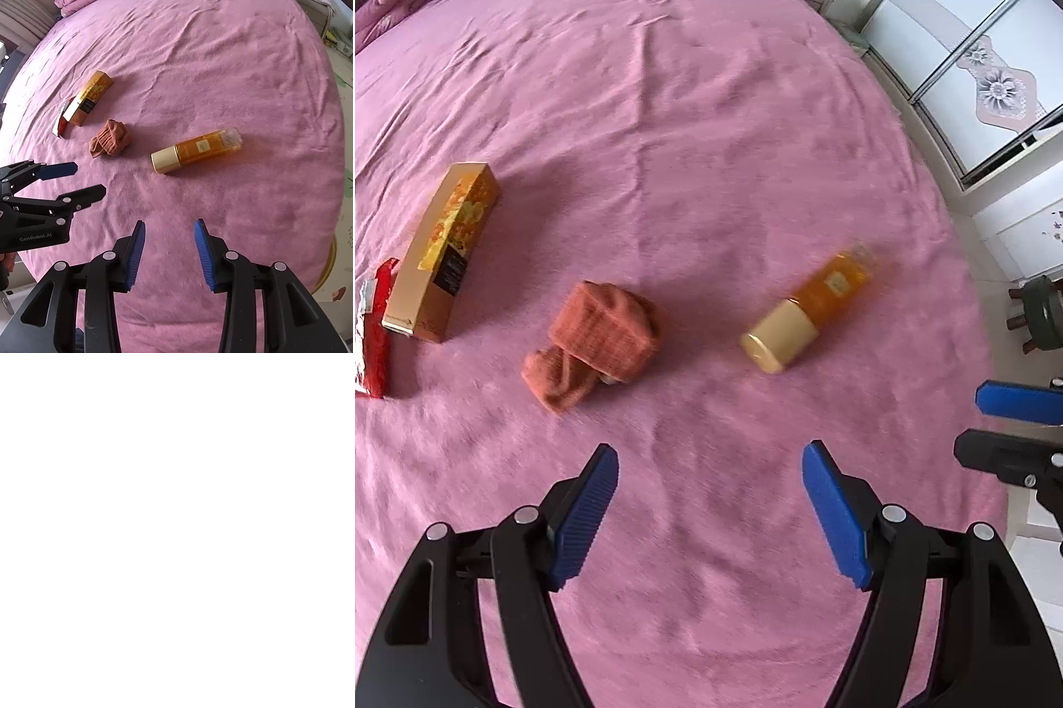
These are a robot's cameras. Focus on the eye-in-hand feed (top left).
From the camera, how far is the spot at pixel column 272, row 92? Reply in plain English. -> The camera is separated from the spot at pixel column 272, row 92 by 8.5 in.
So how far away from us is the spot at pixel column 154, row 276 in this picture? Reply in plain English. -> From where the picture was taken, the spot at pixel column 154, row 276 is about 8.5 in away.
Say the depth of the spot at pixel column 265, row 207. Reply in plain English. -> In this image, the depth of the spot at pixel column 265, row 207 is roughly 7.8 in.
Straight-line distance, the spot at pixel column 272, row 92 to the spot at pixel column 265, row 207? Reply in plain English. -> The distance from the spot at pixel column 272, row 92 to the spot at pixel column 265, row 207 is 7.2 in.
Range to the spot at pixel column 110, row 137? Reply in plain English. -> Along the camera's viewing axis, the spot at pixel column 110, row 137 is 9.4 in out.
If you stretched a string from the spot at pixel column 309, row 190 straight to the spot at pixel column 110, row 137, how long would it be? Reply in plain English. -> The spot at pixel column 309, row 190 and the spot at pixel column 110, row 137 are 12.2 in apart.
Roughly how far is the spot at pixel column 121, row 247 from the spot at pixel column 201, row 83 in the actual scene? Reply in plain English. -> Between the spot at pixel column 121, row 247 and the spot at pixel column 201, row 83, the distance is 10.3 in.
